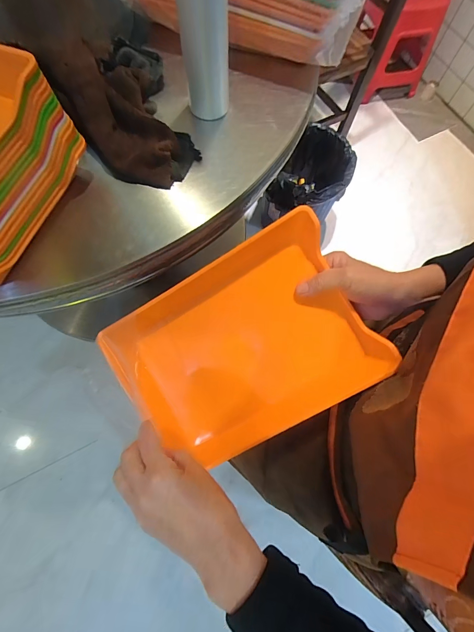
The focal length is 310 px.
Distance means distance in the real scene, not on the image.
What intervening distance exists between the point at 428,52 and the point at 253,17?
5.062 feet

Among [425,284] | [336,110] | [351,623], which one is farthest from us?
[336,110]

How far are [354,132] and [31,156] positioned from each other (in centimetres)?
140.5

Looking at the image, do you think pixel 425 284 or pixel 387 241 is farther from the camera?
pixel 387 241

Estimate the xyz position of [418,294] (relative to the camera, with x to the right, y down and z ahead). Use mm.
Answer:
(198, -24, 336)

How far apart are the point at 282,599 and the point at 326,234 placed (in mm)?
1126

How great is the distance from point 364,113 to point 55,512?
6.213ft

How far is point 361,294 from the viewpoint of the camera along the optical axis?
33.4cm

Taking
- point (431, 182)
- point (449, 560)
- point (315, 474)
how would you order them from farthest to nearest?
point (431, 182), point (315, 474), point (449, 560)

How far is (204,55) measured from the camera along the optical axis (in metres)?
0.354

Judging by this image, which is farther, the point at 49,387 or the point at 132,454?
the point at 49,387

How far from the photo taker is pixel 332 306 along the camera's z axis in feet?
1.192

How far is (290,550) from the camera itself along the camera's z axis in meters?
0.793

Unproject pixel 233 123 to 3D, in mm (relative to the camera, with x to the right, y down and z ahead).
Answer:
(-5, -252, 402)

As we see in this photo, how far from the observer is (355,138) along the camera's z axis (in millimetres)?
1334

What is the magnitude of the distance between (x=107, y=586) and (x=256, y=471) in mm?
713

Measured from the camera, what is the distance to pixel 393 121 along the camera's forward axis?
1.390 meters

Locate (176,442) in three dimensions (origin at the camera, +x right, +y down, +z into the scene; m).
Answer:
(-0.072, 0.150, 0.366)

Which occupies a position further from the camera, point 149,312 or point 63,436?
point 63,436

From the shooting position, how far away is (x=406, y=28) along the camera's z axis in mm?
1251

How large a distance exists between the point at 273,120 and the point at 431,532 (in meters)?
0.446

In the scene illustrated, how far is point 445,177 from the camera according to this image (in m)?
1.293

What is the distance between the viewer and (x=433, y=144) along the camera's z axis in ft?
4.443
